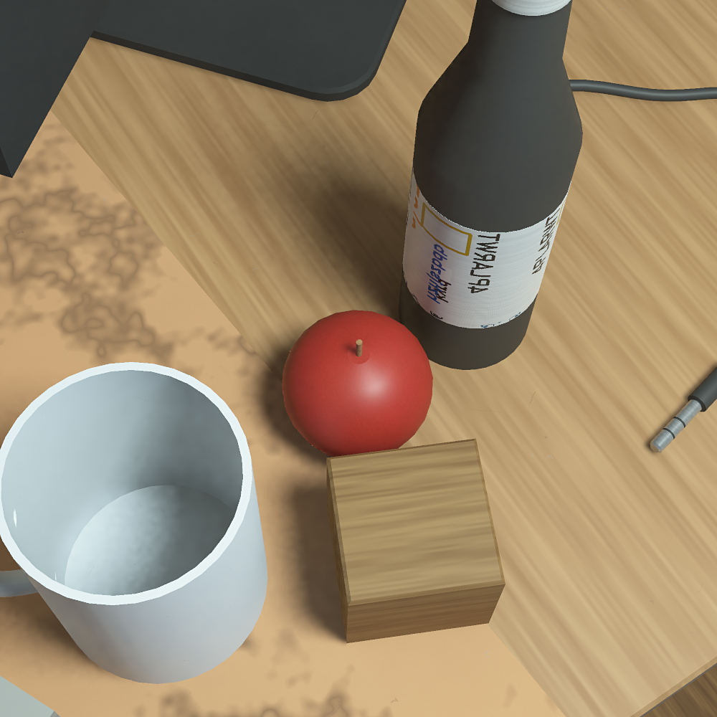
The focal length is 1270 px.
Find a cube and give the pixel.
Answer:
(412,540)

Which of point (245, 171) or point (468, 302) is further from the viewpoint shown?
point (245, 171)

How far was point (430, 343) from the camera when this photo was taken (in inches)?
21.94

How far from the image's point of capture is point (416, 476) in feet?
1.580

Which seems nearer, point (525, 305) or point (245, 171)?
point (525, 305)

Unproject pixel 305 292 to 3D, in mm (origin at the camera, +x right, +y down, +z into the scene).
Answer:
(-24, -31, 585)

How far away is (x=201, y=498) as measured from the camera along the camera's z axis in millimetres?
533

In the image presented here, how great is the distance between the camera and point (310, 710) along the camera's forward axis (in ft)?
1.638

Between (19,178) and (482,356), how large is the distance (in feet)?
0.781

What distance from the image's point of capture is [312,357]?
50.9cm

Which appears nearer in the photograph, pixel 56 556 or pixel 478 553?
pixel 478 553

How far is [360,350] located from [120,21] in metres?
0.250

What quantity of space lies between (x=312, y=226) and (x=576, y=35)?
0.585ft

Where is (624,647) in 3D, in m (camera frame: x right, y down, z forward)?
(0.108, 0.117, 0.514)

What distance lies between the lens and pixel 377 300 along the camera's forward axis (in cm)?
58.4

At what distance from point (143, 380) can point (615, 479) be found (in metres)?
0.217

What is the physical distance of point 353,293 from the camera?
58.5cm

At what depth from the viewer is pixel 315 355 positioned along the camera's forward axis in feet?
1.667
